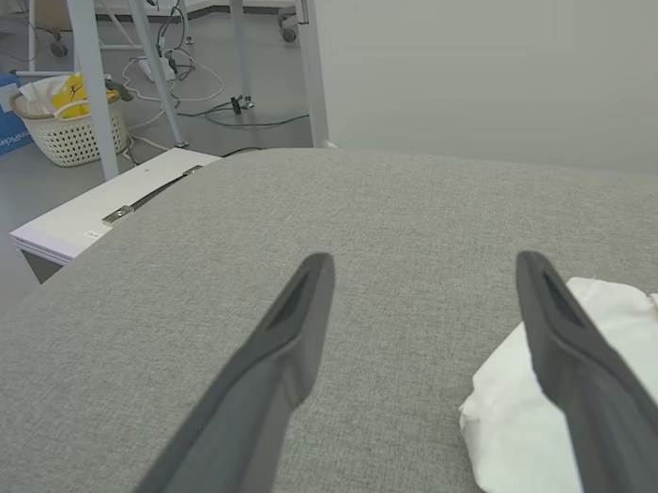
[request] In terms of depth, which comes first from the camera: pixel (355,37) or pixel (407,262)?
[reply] pixel (407,262)
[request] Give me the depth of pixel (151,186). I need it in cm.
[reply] 83.8
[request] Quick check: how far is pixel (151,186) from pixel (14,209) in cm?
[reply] 59.1
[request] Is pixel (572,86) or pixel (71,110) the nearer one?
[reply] pixel (572,86)
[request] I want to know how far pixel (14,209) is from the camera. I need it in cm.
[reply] 121.8
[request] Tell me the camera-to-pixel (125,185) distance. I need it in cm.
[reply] 85.9
